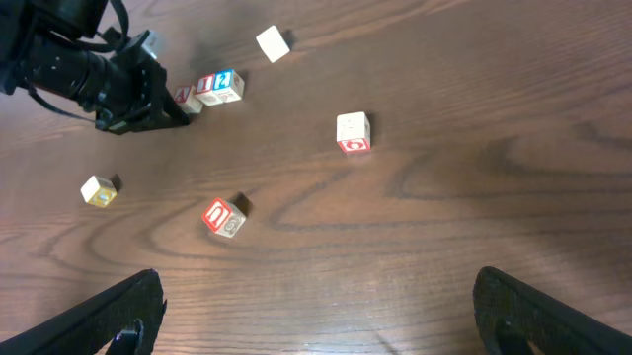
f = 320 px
Q1. Fingertips to the plain pale cube at (273,44): how far? I need it in cm. Digits only.
A1. 40.1

